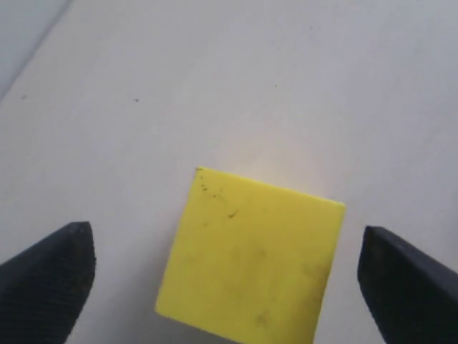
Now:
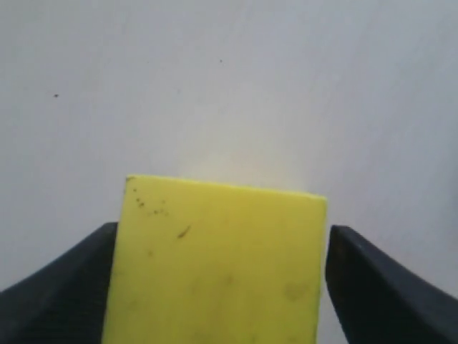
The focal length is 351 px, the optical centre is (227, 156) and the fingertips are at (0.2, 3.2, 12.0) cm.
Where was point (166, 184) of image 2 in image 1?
[226, 177]
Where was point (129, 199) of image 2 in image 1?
[196, 184]
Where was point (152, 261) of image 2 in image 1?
[206, 230]
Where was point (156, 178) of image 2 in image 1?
[217, 171]
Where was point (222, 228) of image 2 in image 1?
[264, 215]
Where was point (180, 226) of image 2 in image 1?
[231, 209]
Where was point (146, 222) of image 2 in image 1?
[206, 202]
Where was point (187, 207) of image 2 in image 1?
[240, 196]
